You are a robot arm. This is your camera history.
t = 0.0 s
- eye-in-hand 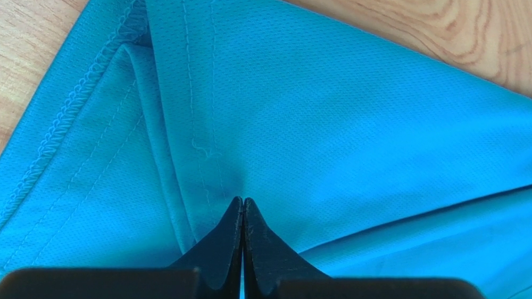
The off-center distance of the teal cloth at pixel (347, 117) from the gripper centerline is 2in right.
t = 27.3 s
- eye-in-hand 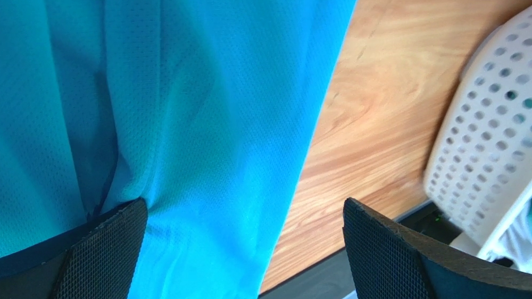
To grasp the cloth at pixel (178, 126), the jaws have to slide left.
